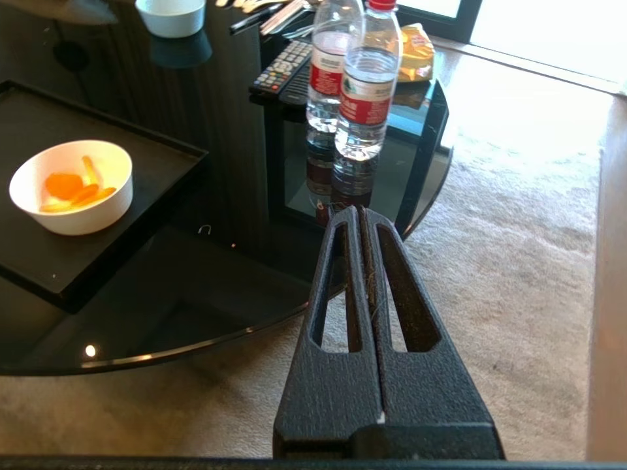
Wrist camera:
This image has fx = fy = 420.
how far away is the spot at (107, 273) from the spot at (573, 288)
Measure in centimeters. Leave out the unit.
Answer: 101.6
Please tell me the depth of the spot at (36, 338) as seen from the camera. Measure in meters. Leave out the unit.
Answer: 0.387
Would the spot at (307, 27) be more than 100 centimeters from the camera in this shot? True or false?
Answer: false
